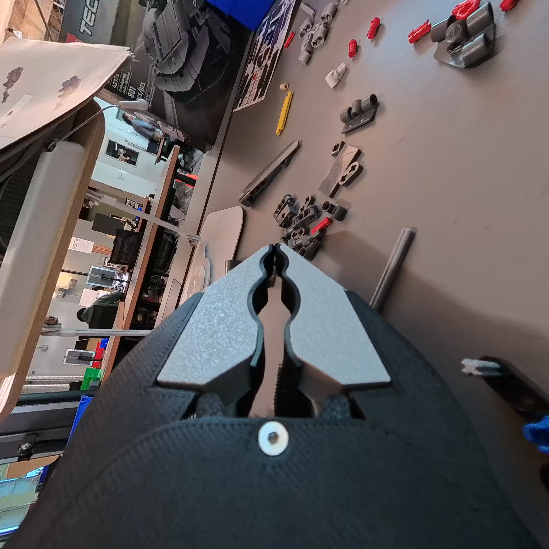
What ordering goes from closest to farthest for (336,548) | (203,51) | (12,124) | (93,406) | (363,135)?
1. (336,548)
2. (93,406)
3. (363,135)
4. (12,124)
5. (203,51)

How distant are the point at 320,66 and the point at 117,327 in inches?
70.23

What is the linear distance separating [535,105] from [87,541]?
0.16 metres

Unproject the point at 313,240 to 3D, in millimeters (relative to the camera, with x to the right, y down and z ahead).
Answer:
(25, -22, 155)

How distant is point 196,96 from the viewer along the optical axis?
0.47m

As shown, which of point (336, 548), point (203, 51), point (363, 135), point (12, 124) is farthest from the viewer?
point (203, 51)

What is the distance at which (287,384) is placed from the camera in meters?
0.15

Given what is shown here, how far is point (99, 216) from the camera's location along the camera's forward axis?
385.5 centimetres

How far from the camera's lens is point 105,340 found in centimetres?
358.7

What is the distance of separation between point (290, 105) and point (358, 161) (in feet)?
0.48

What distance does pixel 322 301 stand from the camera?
90 millimetres

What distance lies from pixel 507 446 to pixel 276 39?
45.4 centimetres

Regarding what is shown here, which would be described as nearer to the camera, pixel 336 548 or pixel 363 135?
pixel 336 548

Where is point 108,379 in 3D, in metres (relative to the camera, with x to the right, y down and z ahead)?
(-0.044, 0.028, 0.065)

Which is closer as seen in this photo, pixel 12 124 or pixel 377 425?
pixel 377 425

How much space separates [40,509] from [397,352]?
85 millimetres

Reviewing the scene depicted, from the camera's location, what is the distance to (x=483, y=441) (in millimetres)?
75

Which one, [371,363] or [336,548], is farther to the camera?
[371,363]

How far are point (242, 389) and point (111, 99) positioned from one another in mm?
575

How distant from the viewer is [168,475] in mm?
45

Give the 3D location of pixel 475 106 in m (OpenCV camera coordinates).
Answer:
(0.083, -0.069, 0.098)

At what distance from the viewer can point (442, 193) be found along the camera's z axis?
0.10m

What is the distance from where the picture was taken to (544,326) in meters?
0.07
